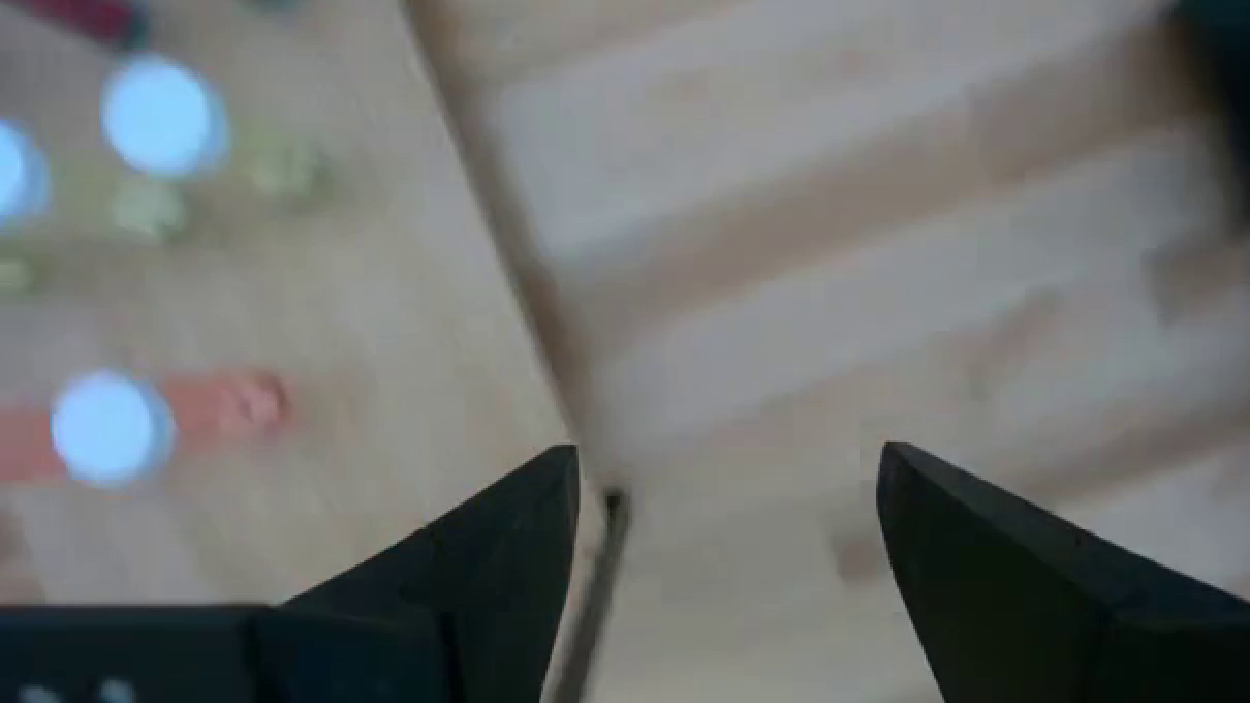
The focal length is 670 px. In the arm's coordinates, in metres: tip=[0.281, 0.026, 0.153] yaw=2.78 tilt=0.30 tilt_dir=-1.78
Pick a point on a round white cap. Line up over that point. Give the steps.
Round white cap: at (25, 172)
Where the gripper would land: (712, 381)
Gap right in the picture ≈ -0.175 m
Gap up in the picture ≈ 0.061 m
Picture right, in the arm's axes = (cos(yaw), sin(yaw)) = (cos(2.78), sin(2.78)) = (-0.935, 0.354)
Picture up, in the arm's axes = (-sin(yaw), cos(yaw)) = (-0.354, -0.935)
Move = gap right × picture right + gap up × picture up = -0.175 × (-0.935, 0.354) + 0.061 × (-0.354, -0.935) = (0.142, -0.119) m
New position = tip + move = (0.281, 0.026) + (0.142, -0.119) = (0.423, -0.093) m
Distance to move = √(0.142² + (-0.119)²) = 0.185 m
Lined up before moving (within 0.02 m)? 0.185 ≥ 0.02, so no
